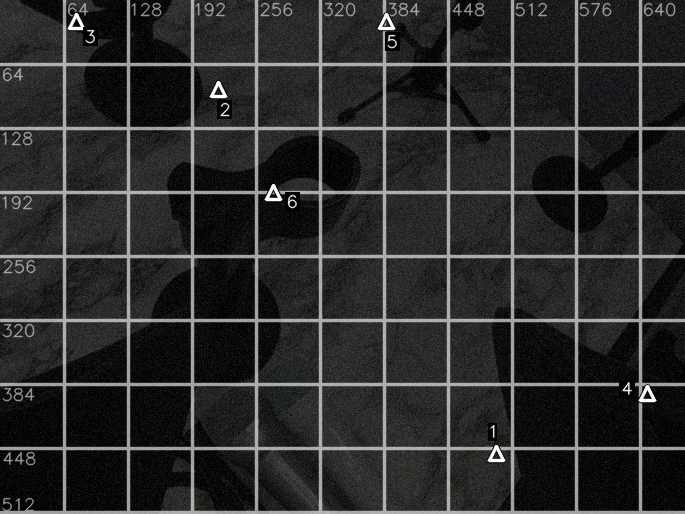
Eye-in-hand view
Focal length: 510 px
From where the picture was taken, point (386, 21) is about 69.1 cm away.
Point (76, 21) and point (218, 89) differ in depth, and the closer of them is point (76, 21).
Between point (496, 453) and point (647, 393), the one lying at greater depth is point (496, 453).
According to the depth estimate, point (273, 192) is 25.7 cm from the camera.
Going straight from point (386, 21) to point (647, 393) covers 69.9 cm.
